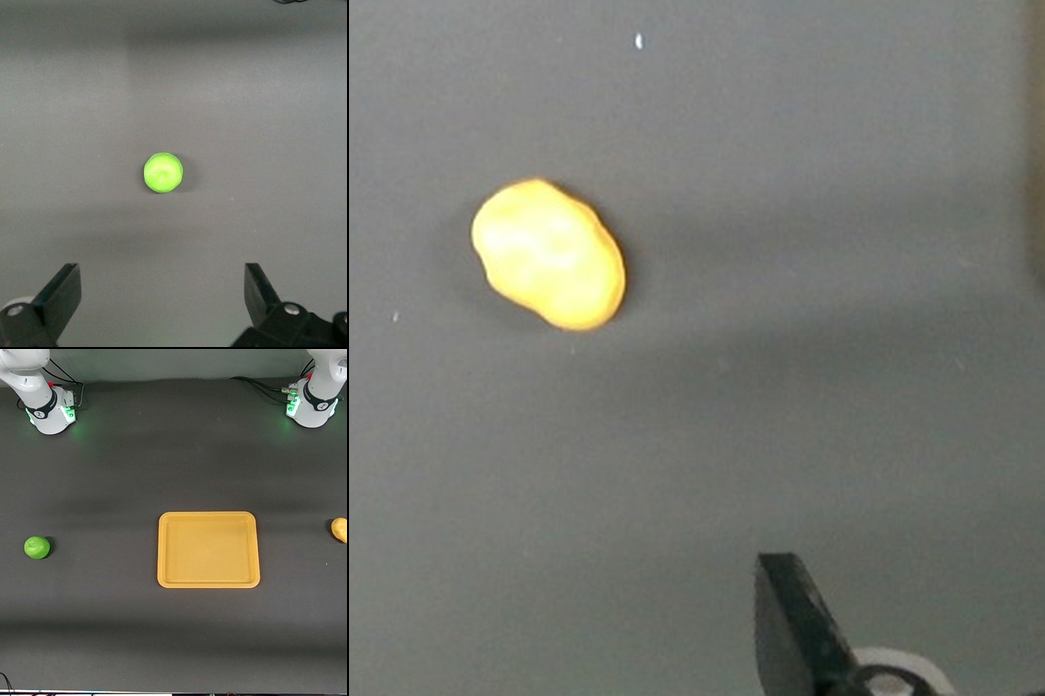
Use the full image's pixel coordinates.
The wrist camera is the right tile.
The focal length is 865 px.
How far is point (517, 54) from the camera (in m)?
0.483
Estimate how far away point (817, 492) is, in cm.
56.1
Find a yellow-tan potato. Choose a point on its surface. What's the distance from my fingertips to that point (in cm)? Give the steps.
Where the fingertips would meet: pixel (524, 617), depth ~ 16.4 cm
Yellow-tan potato: pixel (547, 252), depth ~ 46.5 cm
Ahead = object depth - fingertip depth = 46.5 - 16.4 = 30.1 cm
Right of the fingertips ~ -0.6 cm
Down from the fingertips ~ -8.3 cm
Straight-line distance = sqrt(ahead**2 + right**2 + down**2) = sqrt(30.1**2 + (-0.6)**2 + (-8.3)**2) = 31.2 cm
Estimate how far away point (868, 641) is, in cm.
59.4
